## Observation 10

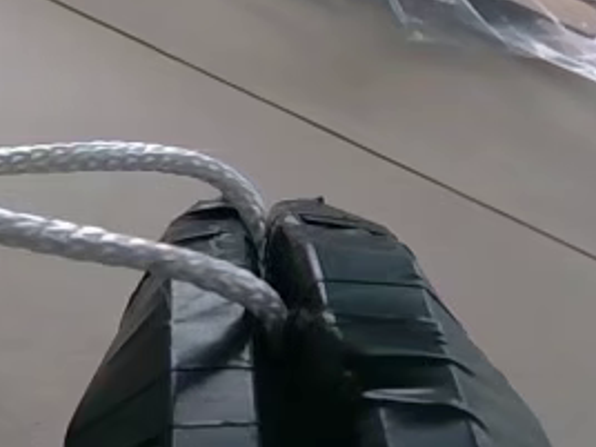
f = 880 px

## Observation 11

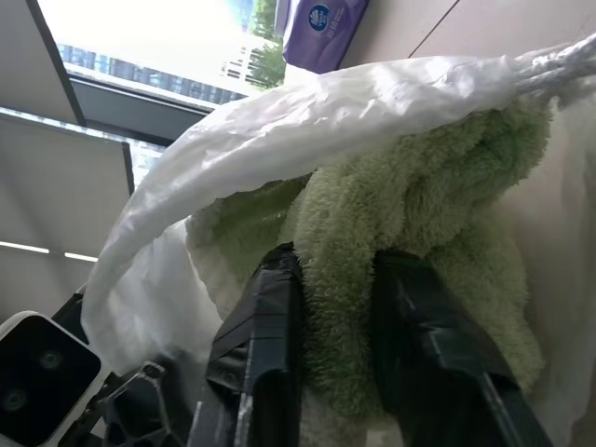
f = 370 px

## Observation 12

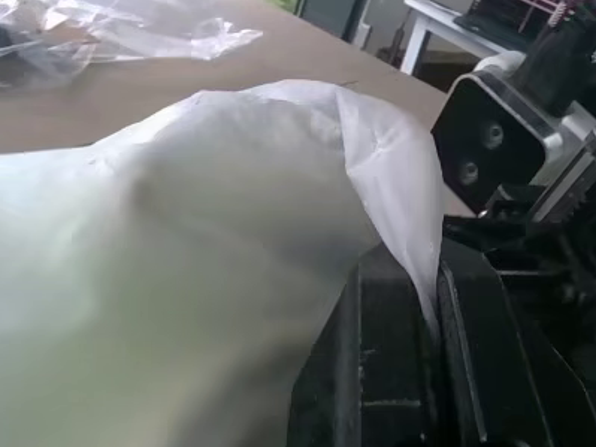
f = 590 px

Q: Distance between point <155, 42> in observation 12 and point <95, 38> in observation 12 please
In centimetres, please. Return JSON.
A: {"estimate_cm": 4.9}
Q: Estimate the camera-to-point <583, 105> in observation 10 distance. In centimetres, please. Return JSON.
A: {"estimate_cm": 28.0}
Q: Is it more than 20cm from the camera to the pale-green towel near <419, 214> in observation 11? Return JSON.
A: {"estimate": false}
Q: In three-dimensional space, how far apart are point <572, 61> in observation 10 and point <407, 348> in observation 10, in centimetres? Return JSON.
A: {"estimate_cm": 24.6}
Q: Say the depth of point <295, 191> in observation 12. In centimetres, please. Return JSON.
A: {"estimate_cm": 10.3}
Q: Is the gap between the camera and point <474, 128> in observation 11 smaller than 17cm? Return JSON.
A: {"estimate": true}
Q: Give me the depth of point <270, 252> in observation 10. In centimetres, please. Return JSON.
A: {"estimate_cm": 8.3}
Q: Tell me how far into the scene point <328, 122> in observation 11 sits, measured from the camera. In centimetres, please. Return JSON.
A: {"estimate_cm": 8.2}
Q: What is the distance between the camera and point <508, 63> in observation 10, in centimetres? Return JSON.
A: {"estimate_cm": 28.2}
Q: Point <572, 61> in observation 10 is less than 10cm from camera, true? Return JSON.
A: {"estimate": false}
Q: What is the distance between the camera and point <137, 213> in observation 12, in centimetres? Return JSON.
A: {"estimate_cm": 9.1}
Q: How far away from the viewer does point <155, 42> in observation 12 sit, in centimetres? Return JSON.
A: {"estimate_cm": 46.6}
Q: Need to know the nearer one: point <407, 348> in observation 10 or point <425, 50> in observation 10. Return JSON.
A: {"estimate": "point <407, 348> in observation 10"}
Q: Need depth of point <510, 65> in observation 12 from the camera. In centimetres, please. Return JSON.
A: {"estimate_cm": 16.0}
